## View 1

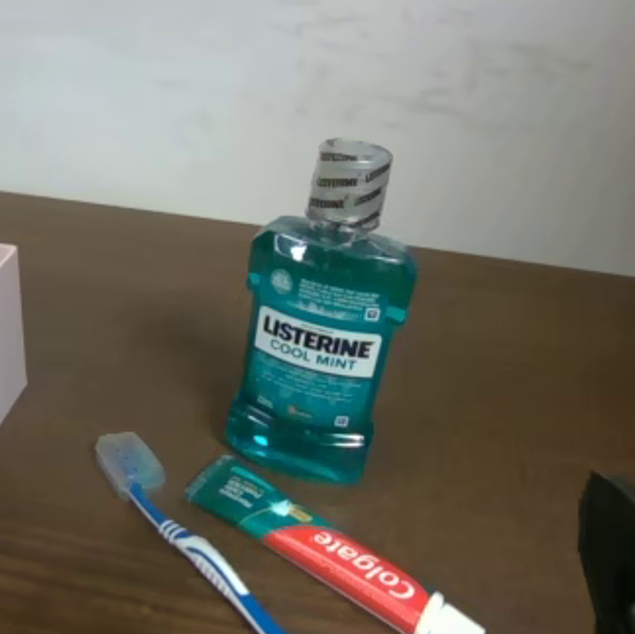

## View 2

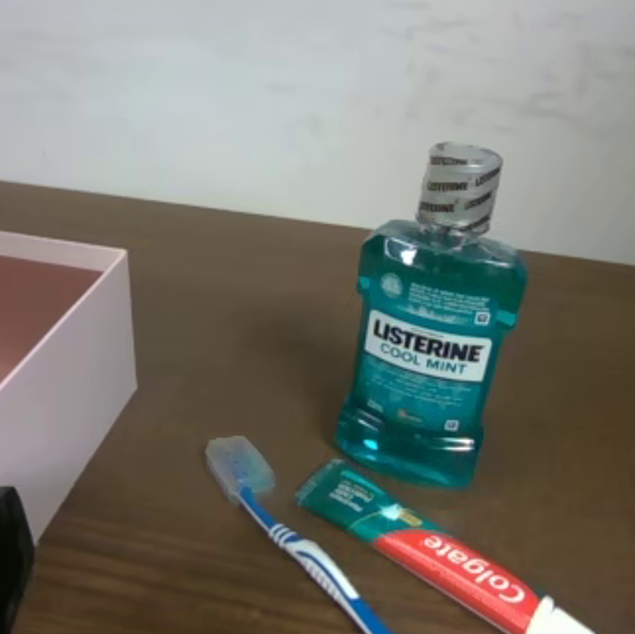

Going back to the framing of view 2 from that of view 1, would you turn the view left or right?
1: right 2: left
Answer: 2
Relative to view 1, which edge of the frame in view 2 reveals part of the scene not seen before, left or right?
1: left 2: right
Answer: 1
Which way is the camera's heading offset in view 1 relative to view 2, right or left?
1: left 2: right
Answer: 2
